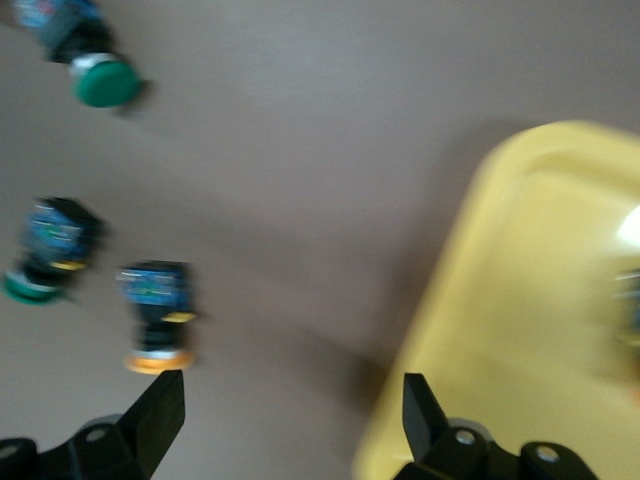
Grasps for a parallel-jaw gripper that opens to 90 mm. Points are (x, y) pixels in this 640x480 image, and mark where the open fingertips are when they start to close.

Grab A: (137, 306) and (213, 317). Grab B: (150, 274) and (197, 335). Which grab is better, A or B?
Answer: A

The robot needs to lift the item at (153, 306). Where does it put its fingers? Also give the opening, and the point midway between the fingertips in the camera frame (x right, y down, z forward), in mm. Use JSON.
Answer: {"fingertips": [[126, 312], [224, 308]], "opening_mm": 80, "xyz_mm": [-107, 50, 277]}

